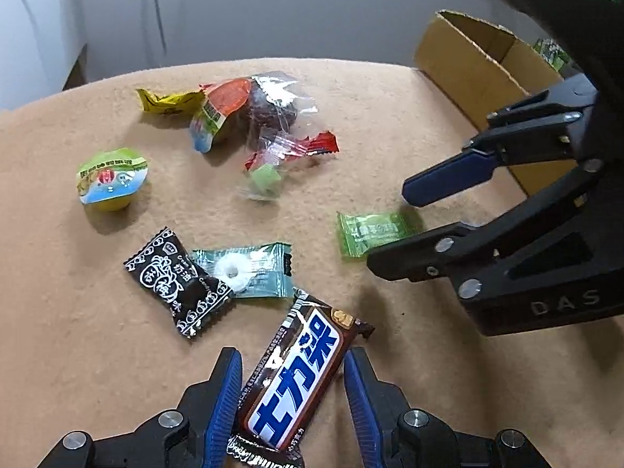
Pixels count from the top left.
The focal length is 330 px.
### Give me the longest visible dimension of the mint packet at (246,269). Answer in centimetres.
3.7

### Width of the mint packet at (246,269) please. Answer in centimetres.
2.3

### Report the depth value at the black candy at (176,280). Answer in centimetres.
13.6

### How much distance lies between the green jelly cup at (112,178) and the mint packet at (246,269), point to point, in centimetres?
8.1

